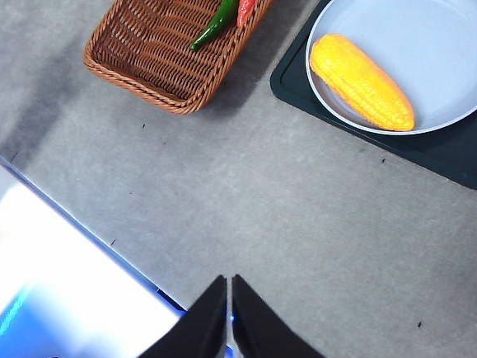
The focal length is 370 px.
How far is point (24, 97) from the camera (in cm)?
57.7
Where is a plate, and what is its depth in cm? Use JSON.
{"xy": [435, 58], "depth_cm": 39.8}
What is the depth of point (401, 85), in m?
0.402
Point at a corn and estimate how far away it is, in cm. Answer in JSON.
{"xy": [361, 80], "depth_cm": 37.2}
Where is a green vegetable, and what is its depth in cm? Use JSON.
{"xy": [214, 23], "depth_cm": 46.3}
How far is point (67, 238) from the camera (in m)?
0.481
